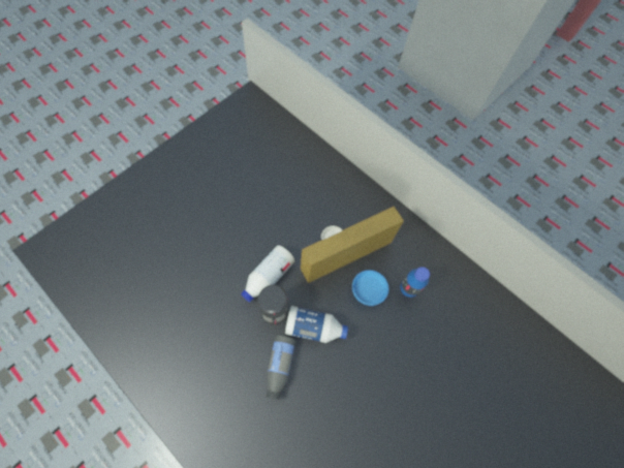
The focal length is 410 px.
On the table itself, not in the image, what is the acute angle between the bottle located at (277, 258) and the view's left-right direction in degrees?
51
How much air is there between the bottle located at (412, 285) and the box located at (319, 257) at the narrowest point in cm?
10
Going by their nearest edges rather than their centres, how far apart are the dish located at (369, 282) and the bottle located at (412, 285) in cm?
4
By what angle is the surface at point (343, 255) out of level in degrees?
90
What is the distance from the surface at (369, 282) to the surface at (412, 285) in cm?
12
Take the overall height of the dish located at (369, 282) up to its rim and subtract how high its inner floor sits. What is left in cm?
2
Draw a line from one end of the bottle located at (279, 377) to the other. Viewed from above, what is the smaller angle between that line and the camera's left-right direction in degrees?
79
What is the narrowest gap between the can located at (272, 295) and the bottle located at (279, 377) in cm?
3
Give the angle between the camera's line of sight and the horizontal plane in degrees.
65
